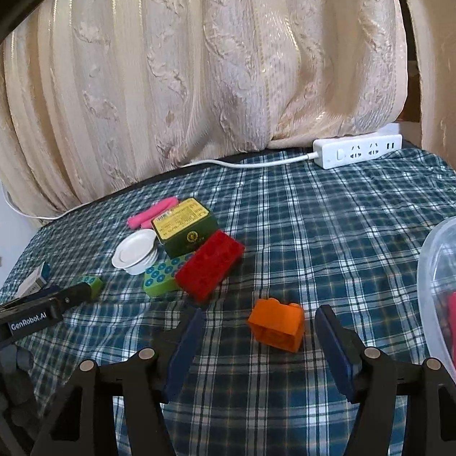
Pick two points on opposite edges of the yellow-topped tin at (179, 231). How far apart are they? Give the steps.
Real size ≈ 6.3 cm
Edges: (161, 244), (209, 210)
Size in pixels = √((209 - 161)² + (244 - 210)²) = 59 px
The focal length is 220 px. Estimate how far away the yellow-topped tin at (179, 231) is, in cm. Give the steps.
Distance = focal length × real size / size in pixels = 220 × 6.3 / 59 = 23.5 cm
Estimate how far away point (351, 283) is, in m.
0.170
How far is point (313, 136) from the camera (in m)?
0.325
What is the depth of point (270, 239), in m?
0.230
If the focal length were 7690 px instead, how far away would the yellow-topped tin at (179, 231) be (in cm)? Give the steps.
Distance = focal length × real size / size in pixels = 7690 × 6.3 / 59 = 821.1 cm
